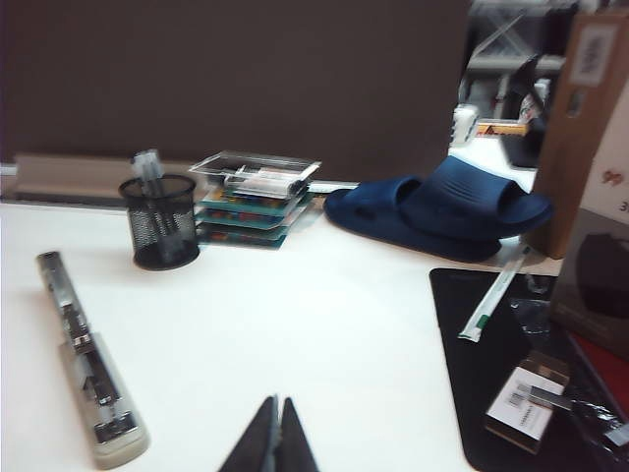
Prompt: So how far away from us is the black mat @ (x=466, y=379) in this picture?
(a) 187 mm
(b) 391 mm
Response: b

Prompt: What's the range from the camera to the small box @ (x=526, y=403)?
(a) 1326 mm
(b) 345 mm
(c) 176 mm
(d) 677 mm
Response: b

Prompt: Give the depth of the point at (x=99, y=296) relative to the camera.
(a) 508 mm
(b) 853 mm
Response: a

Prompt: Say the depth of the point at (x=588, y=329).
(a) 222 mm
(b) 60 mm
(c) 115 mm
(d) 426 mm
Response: d

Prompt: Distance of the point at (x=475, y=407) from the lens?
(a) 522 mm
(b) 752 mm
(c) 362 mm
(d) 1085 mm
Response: c

